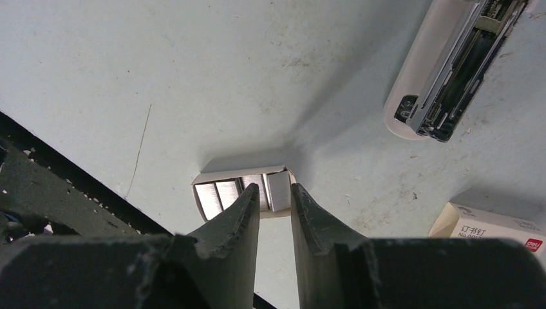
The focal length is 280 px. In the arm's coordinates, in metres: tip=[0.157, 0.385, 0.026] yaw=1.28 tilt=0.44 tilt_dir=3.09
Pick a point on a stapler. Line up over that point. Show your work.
Stapler: at (451, 65)
Where the gripper would land: (276, 177)
Offset right in the image ≈ 0.071 m
Offset up in the image ≈ 0.065 m
Image right, in the arm's axes = (cos(yaw), sin(yaw)) = (cos(1.28), sin(1.28)) = (0.287, 0.958)
Image up, in the arm's axes = (-sin(yaw), cos(yaw)) = (-0.958, 0.287)
Move = offset right * image right + offset up * image up = 0.071 * (0.287, 0.958) + 0.065 * (-0.958, 0.287) = (-0.042, 0.087) m
Goal = tip + move = (0.157, 0.385) + (-0.042, 0.087) = (0.115, 0.472) m
Distance to move = sqrt((-0.042)^2 + 0.087^2) = 0.097 m
Lined up to begin with (within 0.02 m)? 0.097 >= 0.02, so no
